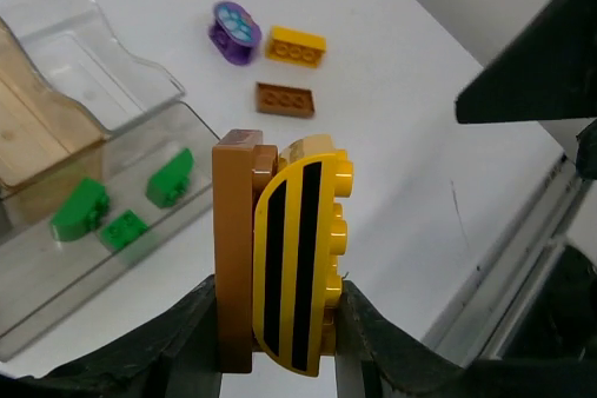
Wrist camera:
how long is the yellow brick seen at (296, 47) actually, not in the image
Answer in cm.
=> Around 6.7 cm long.
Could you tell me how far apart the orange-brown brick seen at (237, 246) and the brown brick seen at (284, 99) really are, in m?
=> 0.407 m
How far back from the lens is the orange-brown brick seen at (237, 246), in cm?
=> The camera is 11.8 cm from the orange-brown brick seen at (237, 246).
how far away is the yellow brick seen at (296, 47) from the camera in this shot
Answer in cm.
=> Close to 51.5 cm.
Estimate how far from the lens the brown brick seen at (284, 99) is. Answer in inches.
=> Depth: 19.5 in.
